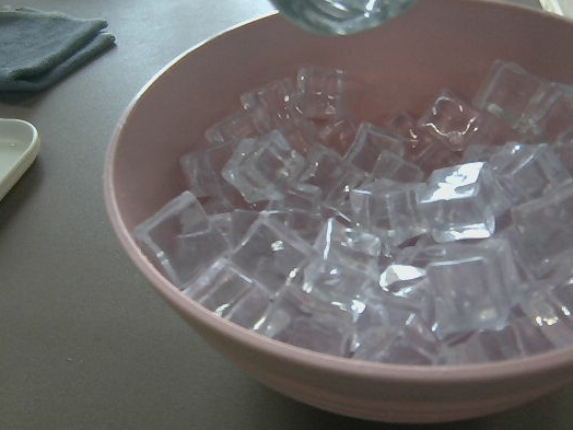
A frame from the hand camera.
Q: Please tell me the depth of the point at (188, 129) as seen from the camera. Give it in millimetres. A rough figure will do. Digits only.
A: 223
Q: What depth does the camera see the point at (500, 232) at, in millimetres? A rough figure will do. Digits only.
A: 179
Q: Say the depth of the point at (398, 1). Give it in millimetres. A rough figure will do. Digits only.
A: 171
